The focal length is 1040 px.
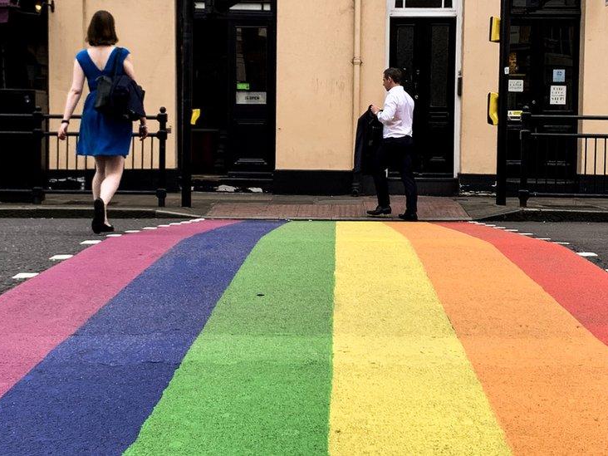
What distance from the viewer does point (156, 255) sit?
7.53m

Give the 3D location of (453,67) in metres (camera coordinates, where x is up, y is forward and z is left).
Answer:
(2.50, 16.19, -2.33)

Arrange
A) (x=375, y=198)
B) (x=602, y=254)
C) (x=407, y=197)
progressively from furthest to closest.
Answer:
(x=375, y=198) → (x=407, y=197) → (x=602, y=254)

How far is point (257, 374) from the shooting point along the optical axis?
179 inches

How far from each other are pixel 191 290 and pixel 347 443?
9.17 ft

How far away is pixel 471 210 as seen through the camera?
1303 cm

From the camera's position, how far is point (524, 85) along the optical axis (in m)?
16.0

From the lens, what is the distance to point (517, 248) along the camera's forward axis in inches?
324

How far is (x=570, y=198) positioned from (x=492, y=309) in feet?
27.2

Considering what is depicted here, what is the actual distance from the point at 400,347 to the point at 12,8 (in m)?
11.6

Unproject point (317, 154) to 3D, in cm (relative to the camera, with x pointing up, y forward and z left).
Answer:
(114, 1623, -21)

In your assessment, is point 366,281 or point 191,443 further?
point 366,281

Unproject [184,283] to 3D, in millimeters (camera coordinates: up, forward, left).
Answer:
(-347, 6493, 743)

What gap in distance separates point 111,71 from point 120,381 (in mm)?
5105

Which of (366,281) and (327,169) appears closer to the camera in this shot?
(366,281)

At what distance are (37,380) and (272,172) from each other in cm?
1210

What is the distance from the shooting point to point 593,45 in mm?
15576

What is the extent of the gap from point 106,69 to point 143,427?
5.72 meters

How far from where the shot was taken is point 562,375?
4.61m

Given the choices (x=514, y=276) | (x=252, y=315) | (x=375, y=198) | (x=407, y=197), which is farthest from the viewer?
(x=375, y=198)

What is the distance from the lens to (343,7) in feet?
52.6

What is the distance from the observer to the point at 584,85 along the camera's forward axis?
15625mm

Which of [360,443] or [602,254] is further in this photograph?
[602,254]
